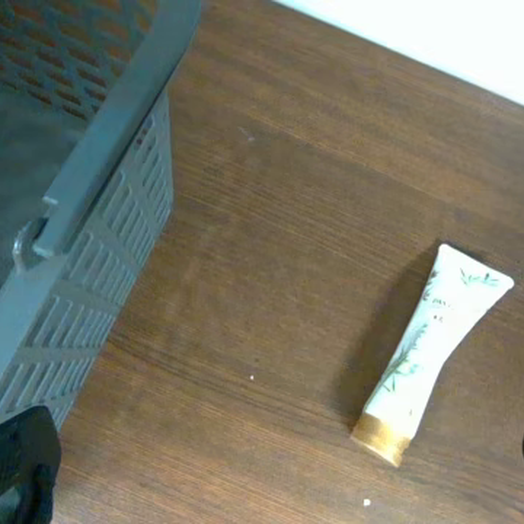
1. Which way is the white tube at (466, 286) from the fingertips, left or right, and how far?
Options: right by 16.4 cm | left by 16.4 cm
right by 16.4 cm
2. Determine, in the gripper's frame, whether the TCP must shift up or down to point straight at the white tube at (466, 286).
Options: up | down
down
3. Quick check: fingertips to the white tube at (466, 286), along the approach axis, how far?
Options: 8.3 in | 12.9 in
12.9 in
